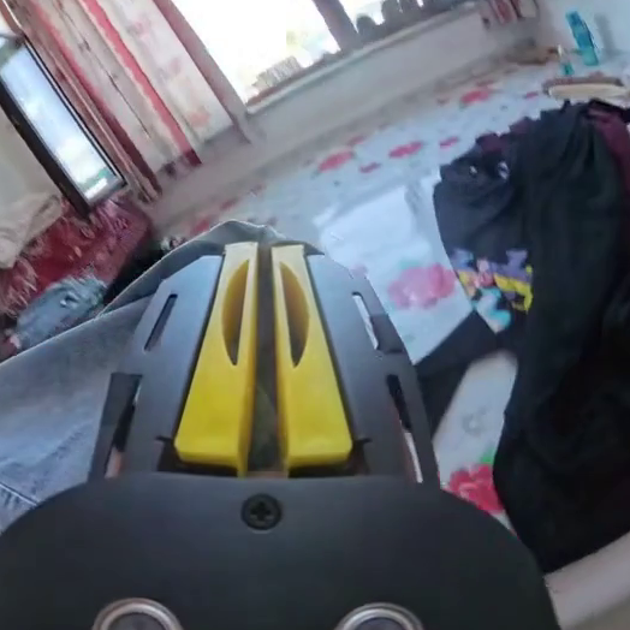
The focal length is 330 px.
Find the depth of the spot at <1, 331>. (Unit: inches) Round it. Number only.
46
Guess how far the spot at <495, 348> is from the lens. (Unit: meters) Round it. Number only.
0.51
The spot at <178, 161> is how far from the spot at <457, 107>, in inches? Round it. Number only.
60
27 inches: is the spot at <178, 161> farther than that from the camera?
Yep.
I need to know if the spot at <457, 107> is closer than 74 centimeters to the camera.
Nope.
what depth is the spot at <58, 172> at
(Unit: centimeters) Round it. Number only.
137
